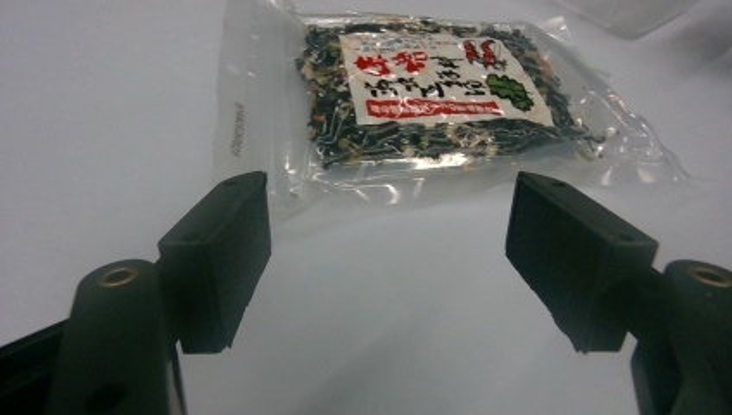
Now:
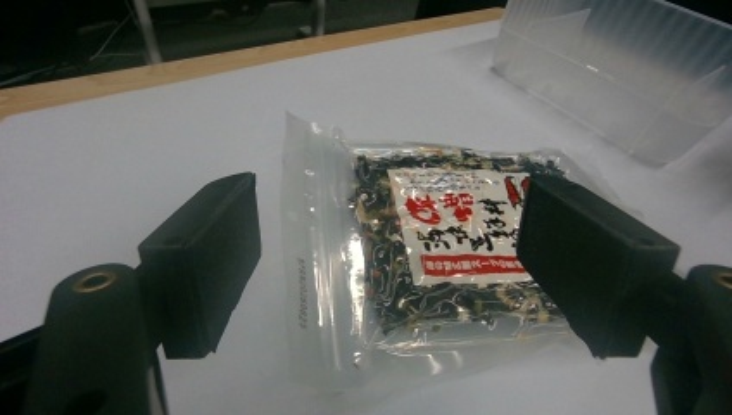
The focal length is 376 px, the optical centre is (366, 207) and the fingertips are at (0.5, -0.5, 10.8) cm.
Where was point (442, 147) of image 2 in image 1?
[399, 16]
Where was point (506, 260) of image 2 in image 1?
[457, 104]
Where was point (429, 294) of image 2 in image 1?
[372, 132]
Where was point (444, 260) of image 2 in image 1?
[391, 104]
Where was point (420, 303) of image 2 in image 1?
[362, 140]
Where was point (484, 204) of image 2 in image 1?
[438, 60]
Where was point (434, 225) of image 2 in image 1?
[383, 77]
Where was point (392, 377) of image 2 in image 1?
[333, 208]
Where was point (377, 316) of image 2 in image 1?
[317, 154]
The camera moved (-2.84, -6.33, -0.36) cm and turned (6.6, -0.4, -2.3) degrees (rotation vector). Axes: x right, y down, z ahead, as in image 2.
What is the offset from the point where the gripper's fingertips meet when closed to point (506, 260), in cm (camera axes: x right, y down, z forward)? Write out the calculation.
Match in image 1: (457, 104)
Lens distortion: small
Corrected for the turn = (457, 104) rotated by (-6.6, 0.4, 2.3) degrees = (461, 153)
Parallax in y = 153 − 260 = -107 px
Pixels from centre = 153 − 207 = -54 px
Depth = (focal length × move down − pixels from centre × move ahead) / parallax = (376 × (-6.33) − (-54) × (-0.36)) / (-107) = (-2380.08 − 19.44) / (-107) = -2399.52 / (-107) = 22.4 cm
Right of the camera = (x − centre x) × depth / focal length = (506 − 366) × 22.4 / 376 = 8.3 cm
Down from the camera = (y − centre y) × depth / focal length = (260 − 207) × 22.4 / 376 = 3.2 cm
Offset = (right, down, depth) − fingertips = (8.3, 3.2, 22.4) − (0.5, -0.5, 10.8) = (7.8, 3.7, 11.6) cm
Between the fingers? no
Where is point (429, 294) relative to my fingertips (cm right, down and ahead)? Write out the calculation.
Match in image 1: (372, 132)
Lens distortion: small
Corrected for the turn = (372, 132) rotated by (-6.6, 0.4, 2.3) degrees = (377, 177)
Parallax in y = 177 − 294 = -117 px
Pixels from centre = 177 − 207 = -30 px
Depth = (focal length × move down − pixels from centre × move ahead) / parallax = (376 × (-6.33) − (-30) × (-0.36)) / (-117) = (-2380.08 − 10.8) / (-117) = -2390.88 / (-117) = 20.4 cm
Right of the camera = (x − centre x) × depth / focal length = (429 − 366) × 20.4 / 376 = 3.4 cm
Down from the camera = (y − centre y) × depth / focal length = (294 − 207) × 20.4 / 376 = 4.7 cm
Offset = (right, down, depth) − fingertips = (3.4, 4.7, 20.4) − (0.5, -0.5, 10.8) = (2.9, 5.2, 9.6) cm
Between the fingers? no
